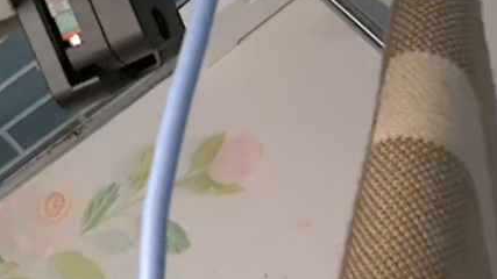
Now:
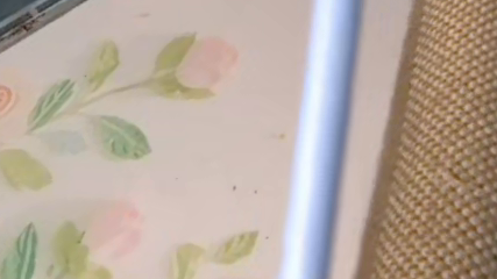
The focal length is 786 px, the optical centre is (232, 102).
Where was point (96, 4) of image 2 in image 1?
[136, 109]
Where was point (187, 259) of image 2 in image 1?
out of view
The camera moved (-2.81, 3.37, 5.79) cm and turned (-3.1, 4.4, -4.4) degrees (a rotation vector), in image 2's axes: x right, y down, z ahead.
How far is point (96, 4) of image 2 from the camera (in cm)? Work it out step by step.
Same point in image 1: (136, 109)
Lens distortion: small, but non-square pixels can throw off triangulation
Depth by eye ≈ 62.0 cm
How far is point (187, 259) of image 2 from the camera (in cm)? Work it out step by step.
Same point in image 1: out of view, so can't triangulate
Depth by eye ≈ 49.5 cm
